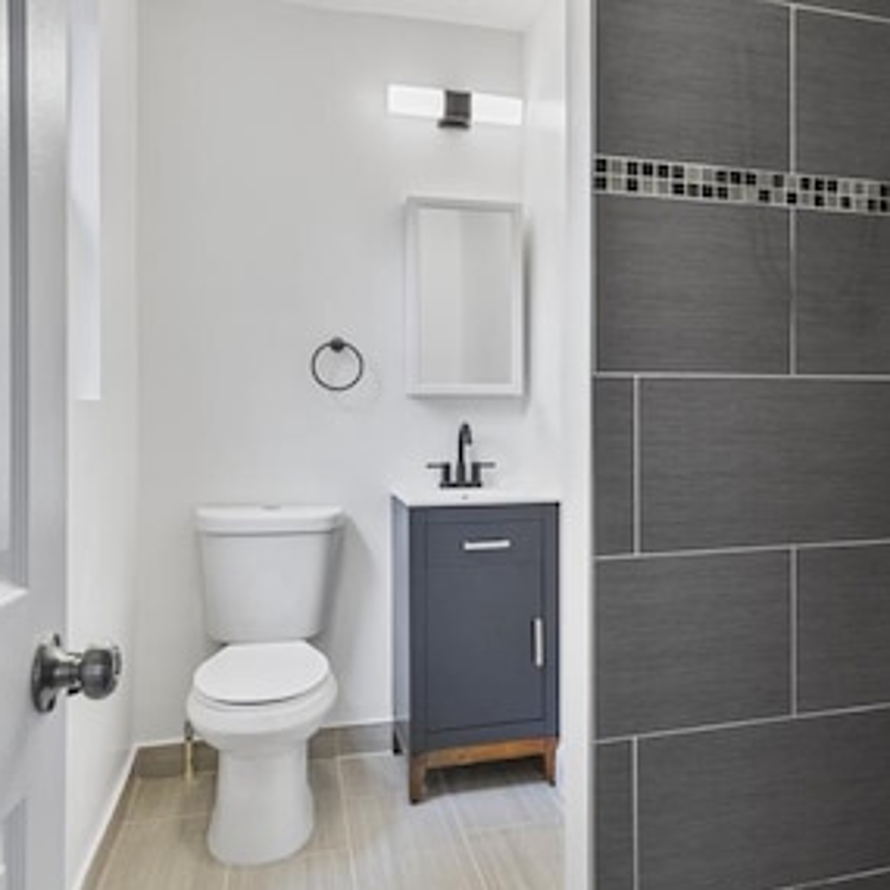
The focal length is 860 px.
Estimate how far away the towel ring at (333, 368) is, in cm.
293.5
